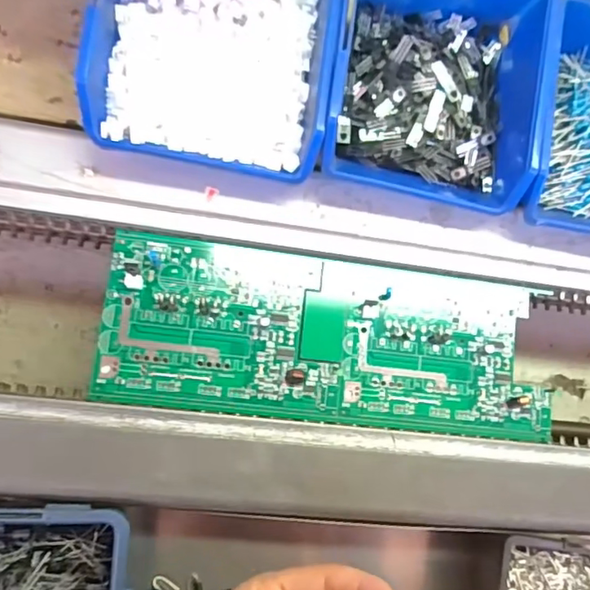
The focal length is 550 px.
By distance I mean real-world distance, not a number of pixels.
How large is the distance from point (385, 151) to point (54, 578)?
294 mm

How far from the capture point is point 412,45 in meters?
0.325

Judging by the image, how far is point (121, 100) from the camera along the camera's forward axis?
0.295m

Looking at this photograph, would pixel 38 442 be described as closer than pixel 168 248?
Yes

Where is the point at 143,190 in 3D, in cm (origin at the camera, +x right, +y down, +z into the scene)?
(-8.3, -5.7, 31.8)

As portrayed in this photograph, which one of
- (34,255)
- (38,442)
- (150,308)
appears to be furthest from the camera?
(34,255)

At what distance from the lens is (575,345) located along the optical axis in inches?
17.47

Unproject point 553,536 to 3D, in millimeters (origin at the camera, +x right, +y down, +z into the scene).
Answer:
(150, 140, 299)

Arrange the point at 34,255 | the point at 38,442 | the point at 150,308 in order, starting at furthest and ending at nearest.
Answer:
the point at 34,255 → the point at 150,308 → the point at 38,442

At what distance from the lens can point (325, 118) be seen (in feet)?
0.941

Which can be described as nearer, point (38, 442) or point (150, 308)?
point (38, 442)

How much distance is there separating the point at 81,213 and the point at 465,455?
25.4cm

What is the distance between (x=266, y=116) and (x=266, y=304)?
0.104 meters

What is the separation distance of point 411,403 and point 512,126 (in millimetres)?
174

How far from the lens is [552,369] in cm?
44.1

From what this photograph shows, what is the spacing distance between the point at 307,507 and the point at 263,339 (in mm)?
96

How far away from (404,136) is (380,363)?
13.4 centimetres

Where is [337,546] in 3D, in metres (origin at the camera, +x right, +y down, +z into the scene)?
(0.037, 0.218, 0.462)

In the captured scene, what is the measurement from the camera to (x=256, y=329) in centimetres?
31.8

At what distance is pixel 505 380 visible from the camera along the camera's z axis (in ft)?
1.068

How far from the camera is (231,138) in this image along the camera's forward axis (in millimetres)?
306

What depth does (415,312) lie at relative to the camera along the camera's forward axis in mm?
330
